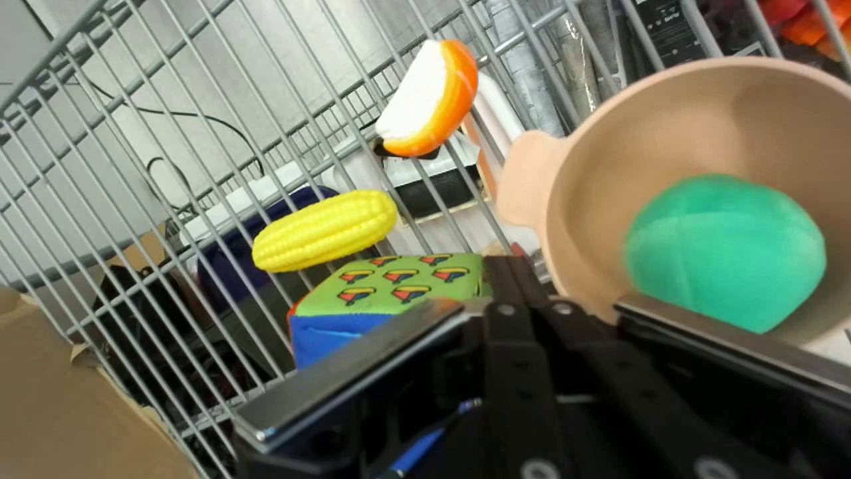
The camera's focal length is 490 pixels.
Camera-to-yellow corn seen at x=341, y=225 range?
It's about 0.245 m away.
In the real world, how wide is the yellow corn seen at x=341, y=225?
The yellow corn seen at x=341, y=225: about 0.030 m.
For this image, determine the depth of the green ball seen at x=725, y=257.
About 0.172 m from the camera.
